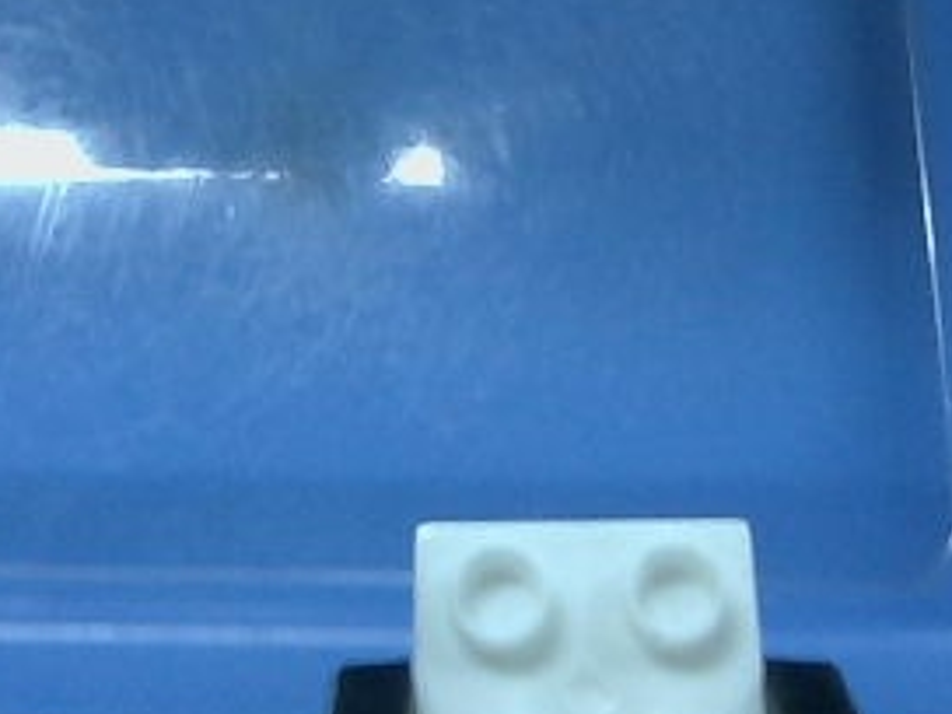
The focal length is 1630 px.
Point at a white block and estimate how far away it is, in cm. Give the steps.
Pixel: (586, 652)
Edges: (414, 705), (761, 705)
Size in the image = 761 − 414 = 347 px
Real size ≈ 3.1 cm
Depth = focal length × real size ÷ size in the image = 1630 × 3.1 ÷ 347 = 14.6 cm
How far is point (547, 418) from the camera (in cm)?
27.3
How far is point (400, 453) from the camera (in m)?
0.272
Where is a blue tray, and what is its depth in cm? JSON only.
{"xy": [5, 274], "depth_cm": 28.7}
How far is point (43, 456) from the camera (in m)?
0.273
